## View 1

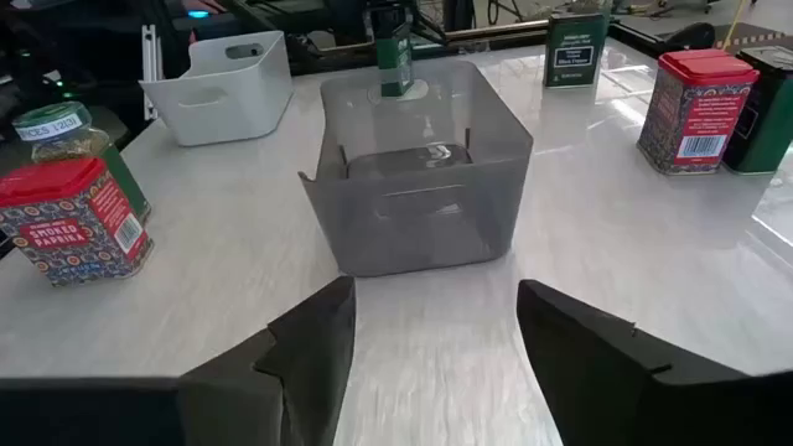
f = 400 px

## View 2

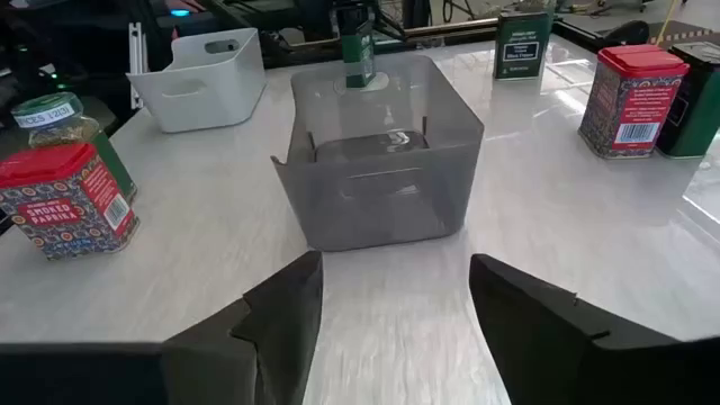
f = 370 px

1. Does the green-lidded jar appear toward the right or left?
right
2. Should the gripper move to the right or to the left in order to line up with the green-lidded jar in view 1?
right
